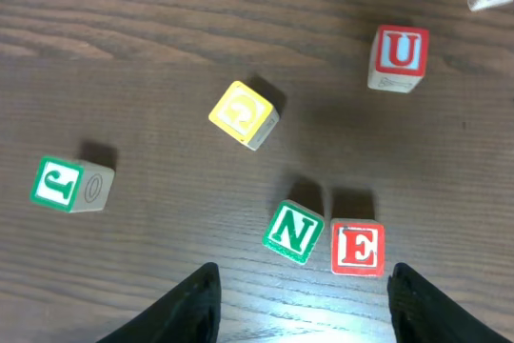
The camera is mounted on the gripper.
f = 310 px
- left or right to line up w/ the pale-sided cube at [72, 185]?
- Left.
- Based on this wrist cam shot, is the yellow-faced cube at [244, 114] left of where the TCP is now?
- Yes.
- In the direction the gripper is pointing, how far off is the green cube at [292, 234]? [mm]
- 77 millimetres.
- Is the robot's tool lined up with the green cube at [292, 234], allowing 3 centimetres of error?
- No.
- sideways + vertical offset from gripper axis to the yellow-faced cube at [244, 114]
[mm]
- 35 millimetres to the left, 20 millimetres up.
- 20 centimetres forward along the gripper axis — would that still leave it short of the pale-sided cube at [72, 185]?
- No.
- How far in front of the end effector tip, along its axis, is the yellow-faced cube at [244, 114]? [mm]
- 114 millimetres.
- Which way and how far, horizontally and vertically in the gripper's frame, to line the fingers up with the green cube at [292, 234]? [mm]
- 5 millimetres to the left, 42 millimetres down.
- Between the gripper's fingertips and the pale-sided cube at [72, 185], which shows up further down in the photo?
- The gripper's fingertips.
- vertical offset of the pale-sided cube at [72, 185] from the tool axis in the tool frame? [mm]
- 20 millimetres down.
